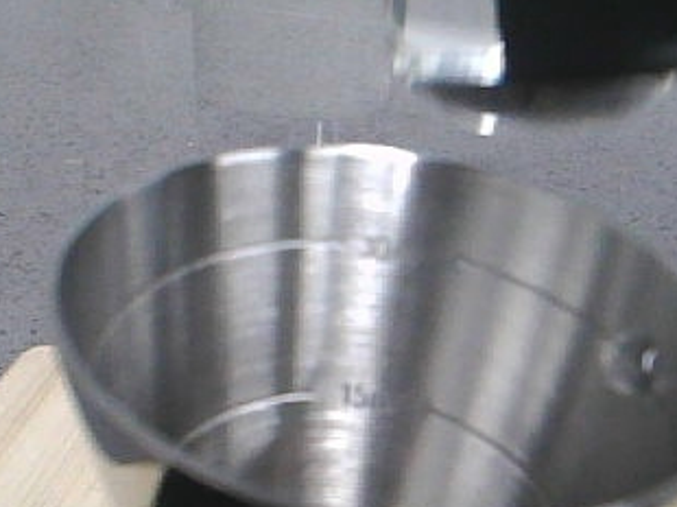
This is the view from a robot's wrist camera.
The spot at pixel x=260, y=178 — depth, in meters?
That's 0.094m.
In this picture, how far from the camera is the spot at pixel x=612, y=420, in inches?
3.6in from the camera.
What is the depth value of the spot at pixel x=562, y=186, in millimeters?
About 536mm.
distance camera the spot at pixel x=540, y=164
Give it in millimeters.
Depth: 559mm.
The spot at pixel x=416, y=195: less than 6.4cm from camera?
no
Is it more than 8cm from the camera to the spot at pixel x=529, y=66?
yes
